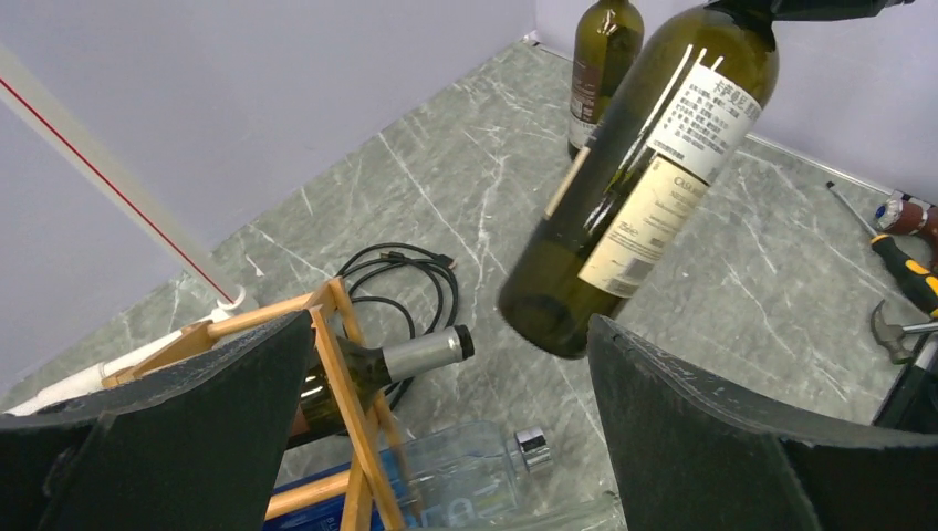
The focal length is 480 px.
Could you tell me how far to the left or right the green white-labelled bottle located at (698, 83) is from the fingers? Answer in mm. right: 123
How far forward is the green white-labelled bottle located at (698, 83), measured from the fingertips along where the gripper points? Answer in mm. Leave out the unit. 148
